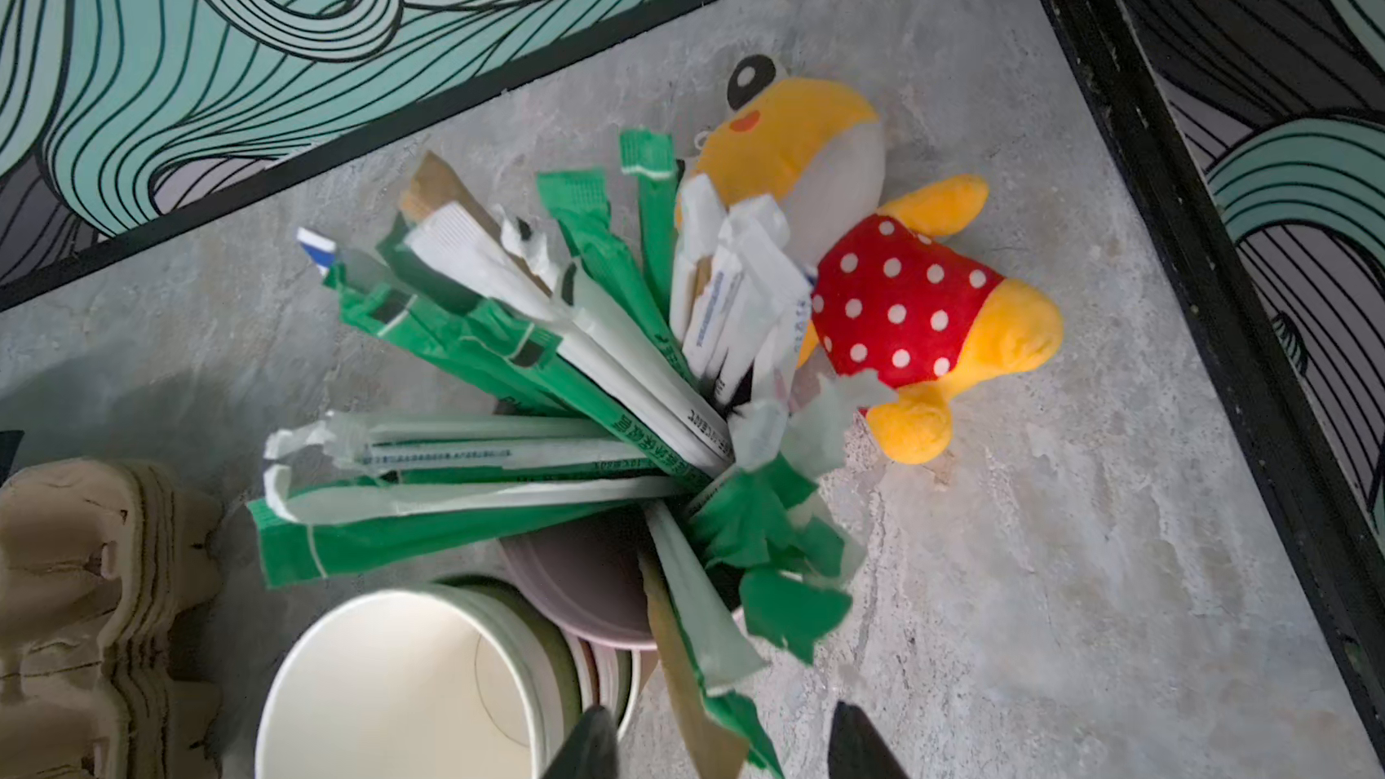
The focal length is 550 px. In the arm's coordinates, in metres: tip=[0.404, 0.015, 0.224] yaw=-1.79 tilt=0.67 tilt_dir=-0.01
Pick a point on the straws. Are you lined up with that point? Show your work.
Straws: at (465, 449)
Where the gripper would land, going straight down: (731, 697)
Error right in the image ≈ -0.076 m
Error up in the image ≈ 0.054 m
Image right, in the arm's axes = (cos(yaw), sin(yaw)) = (cos(-1.79), sin(-1.79)) = (-0.217, -0.976)
Image up, in the arm's axes = (-sin(yaw), cos(yaw)) = (0.976, -0.217)
Move = error right × image right + error up × image up = -0.076 × (-0.217, -0.976) + 0.054 × (0.976, -0.217) = (0.069, 0.062) m
Target = tip + move = (0.404, 0.015) + (0.069, 0.062) = (0.473, 0.077) m
Distance to move = √(0.069² + 0.062²) = 0.093 m
Lined up (within 0.02 m)? 0.093 ≥ 0.02, so no
